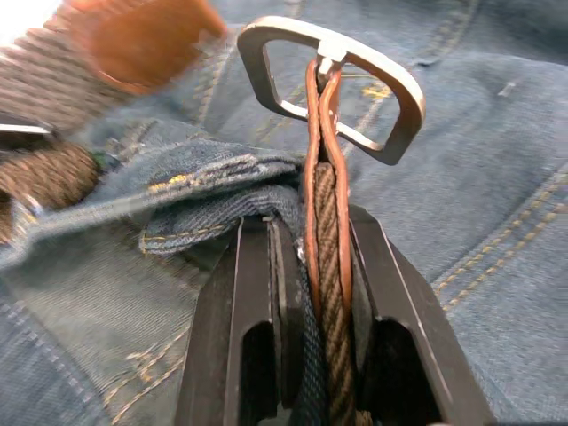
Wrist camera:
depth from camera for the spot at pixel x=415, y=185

Approx. 0.143m.

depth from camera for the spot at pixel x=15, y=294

Approx. 0.132m.

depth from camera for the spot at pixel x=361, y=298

Approx. 0.061m.

